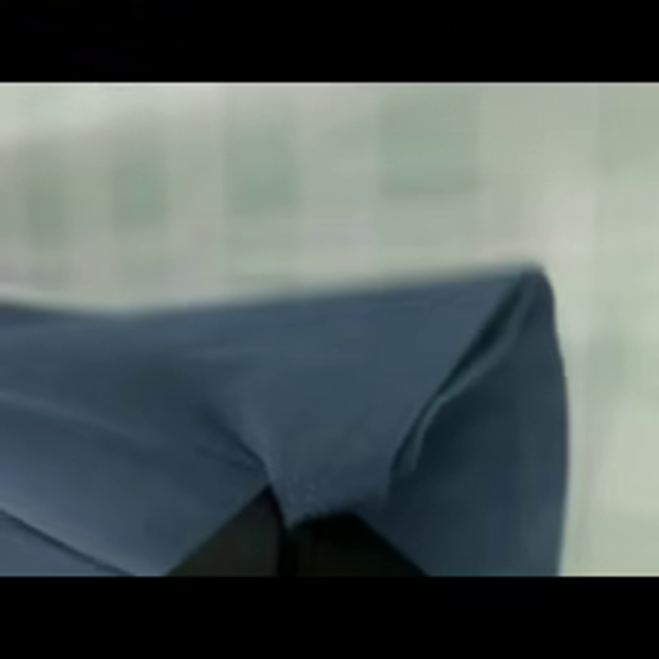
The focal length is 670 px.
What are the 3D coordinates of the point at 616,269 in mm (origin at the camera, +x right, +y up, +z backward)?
(110, 32, -225)

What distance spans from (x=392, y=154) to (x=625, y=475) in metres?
0.146

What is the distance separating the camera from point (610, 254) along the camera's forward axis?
0.225 m

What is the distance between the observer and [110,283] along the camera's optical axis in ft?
1.221

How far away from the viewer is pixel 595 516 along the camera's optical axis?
0.798ft

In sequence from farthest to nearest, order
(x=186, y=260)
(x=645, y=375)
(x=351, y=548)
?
(x=186, y=260) → (x=645, y=375) → (x=351, y=548)

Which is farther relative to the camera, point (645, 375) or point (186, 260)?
point (186, 260)

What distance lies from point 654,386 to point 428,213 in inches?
3.96

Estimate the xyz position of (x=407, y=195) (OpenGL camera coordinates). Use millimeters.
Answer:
(47, 67, -263)

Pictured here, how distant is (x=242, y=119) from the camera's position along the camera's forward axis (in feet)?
0.991

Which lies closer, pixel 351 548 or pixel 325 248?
pixel 351 548

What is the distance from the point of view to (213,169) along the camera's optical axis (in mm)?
317

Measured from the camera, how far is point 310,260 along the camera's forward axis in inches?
11.52

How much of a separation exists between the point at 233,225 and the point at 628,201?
0.544 ft

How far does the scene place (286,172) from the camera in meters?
0.293

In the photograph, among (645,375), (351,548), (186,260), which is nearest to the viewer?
(351,548)

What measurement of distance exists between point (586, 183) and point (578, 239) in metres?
0.018

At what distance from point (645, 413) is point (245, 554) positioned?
0.158 m

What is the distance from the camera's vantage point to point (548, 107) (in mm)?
229

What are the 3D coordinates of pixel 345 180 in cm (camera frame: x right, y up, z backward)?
(2.4, 7.6, -27.7)

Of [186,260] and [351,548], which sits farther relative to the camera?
[186,260]

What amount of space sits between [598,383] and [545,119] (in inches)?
3.64

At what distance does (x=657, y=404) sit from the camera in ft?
0.740
